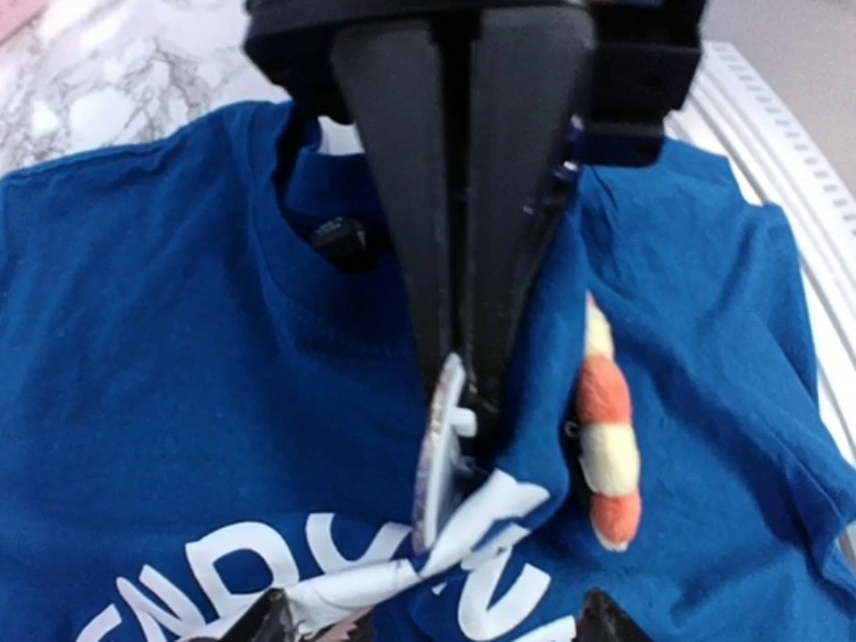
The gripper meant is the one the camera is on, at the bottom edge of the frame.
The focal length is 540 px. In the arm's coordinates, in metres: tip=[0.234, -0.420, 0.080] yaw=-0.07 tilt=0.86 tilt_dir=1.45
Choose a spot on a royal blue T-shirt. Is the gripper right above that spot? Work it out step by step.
Royal blue T-shirt: pixel (181, 405)
Spot straight below the gripper: (427, 609)
Error right in the image ~ -0.081 m
Error up in the image ~ 0.058 m
Image right, in the arm's axes = (cos(yaw), sin(yaw)) = (cos(-0.07), sin(-0.07)) = (0.998, -0.070)
Image up, in the arm's axes = (-sin(yaw), cos(yaw)) = (0.070, 0.998)
Move = error right * image right + error up * image up = -0.081 * (0.998, -0.070) + 0.058 * (0.070, 0.998) = (-0.077, 0.064) m
Goal = tip + move = (0.234, -0.420) + (-0.077, 0.064) = (0.157, -0.356) m
Length of the move = sqrt((-0.077)**2 + 0.064**2) = 0.100 m
Lined up (within 0.02 m)? 0.100 >= 0.02, so no
